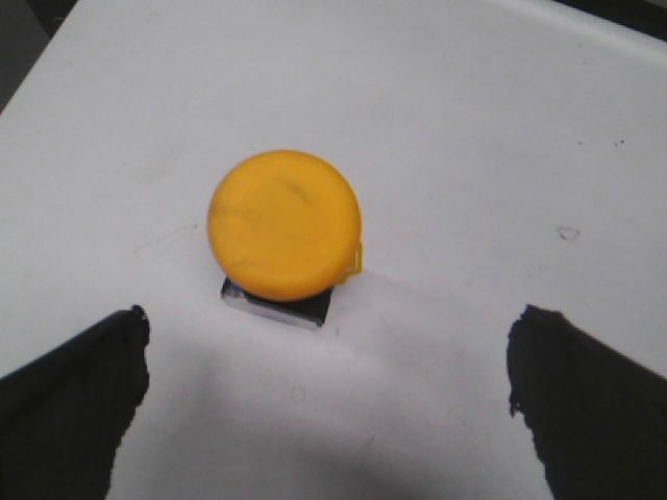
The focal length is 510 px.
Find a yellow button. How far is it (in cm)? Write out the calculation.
Pixel: (283, 213)
Edge pixels: (210, 243), (358, 206)
Size in the image = √((358 - 210)² + (243 - 206)²) = 153 px
Actual size ≈ 3.7 cm
Depth = focal length · actual size / size in the image = 510 · 3.7 / 153 = 12.3 cm
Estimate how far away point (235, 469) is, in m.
0.17
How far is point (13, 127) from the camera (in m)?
0.20
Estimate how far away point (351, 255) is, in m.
0.12
